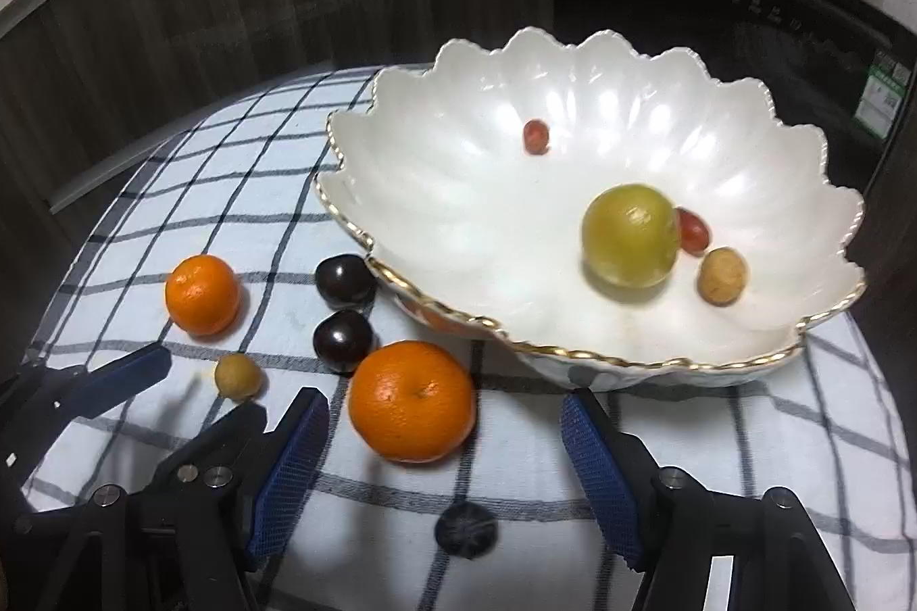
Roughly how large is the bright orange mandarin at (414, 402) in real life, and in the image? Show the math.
Real size ≈ 4.6 cm
Opposite edges: (347, 402), (476, 402)
Size in pixels = 476 - 347 = 129 px
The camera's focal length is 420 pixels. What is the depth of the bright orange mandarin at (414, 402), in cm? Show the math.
Depth = focal length × real size / size in pixels = 420 × 4.6 / 129 = 15.0 cm
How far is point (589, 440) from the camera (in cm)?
9.3
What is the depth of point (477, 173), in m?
0.259
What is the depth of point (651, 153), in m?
0.256
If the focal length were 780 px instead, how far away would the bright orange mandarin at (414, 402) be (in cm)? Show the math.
Depth = focal length × real size / size in pixels = 780 × 4.6 / 129 = 27.8 cm
